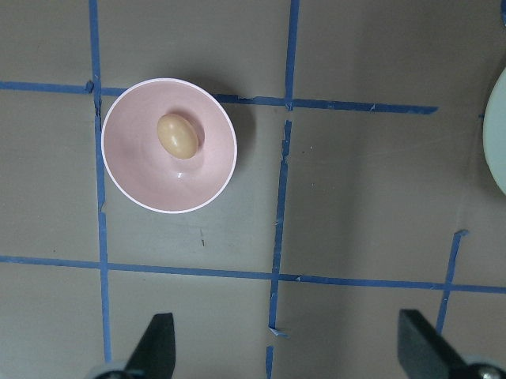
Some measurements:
Work out how the tool tip must move in its own frame to touch the pink bowl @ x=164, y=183. In millimeters, please. Positive means right and up and forward.

(-124, 36, 291)

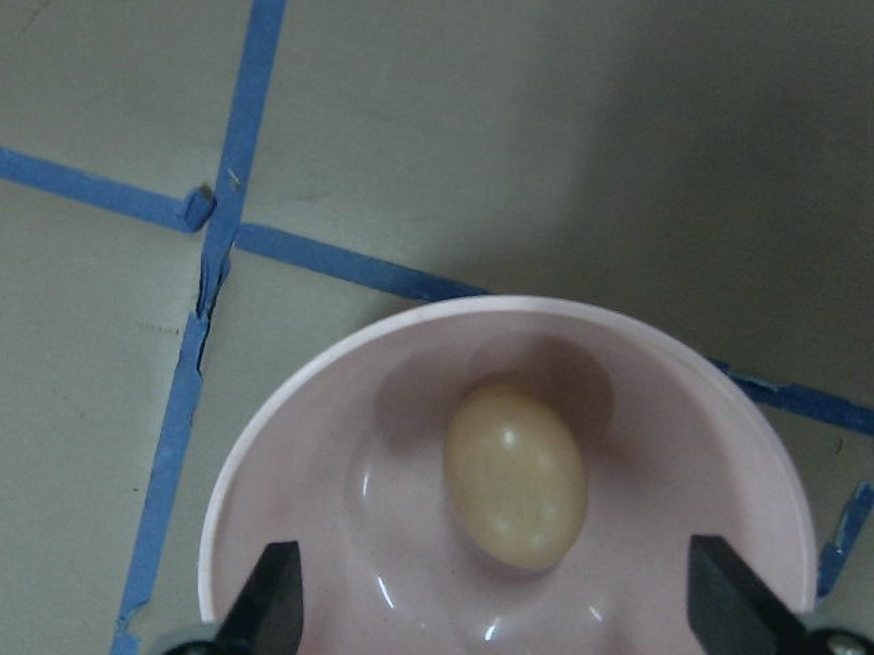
Work out how the tool tip must move in its own frame to touch the pink bowl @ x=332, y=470. In millimeters, please. Count right and up and forward as positive.

(-45, 12, 31)

